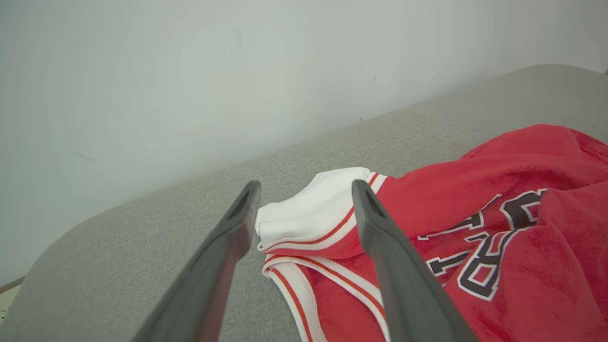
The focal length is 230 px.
Compare the depth of the surface at (x=291, y=56) and the surface at (x=556, y=240); which is closer to the camera?
surface at (x=556, y=240)

Please estimate how far the surface at (x=291, y=56) lies from the surface at (x=223, y=55). In centimetres, please. Number only.
11

Which is farther from the spot the photo was taken from, the surface at (x=322, y=66) or the surface at (x=223, y=55)?
surface at (x=322, y=66)

Measure the straight-line distance from the surface at (x=488, y=187) to the surface at (x=556, y=240). In centimetres, please. Number only.
6

Ranking the surface at (x=88, y=191) and the surface at (x=488, y=187) by distance from the camera, which comes out farther?
surface at (x=88, y=191)

I need to know: is the surface at (x=308, y=60) over 20 cm from the camera? Reply YES or NO.
YES.

Judging from the image, how far is the surface at (x=88, y=191) from the surface at (x=308, y=60)? In centimetres, please. Number only.
43

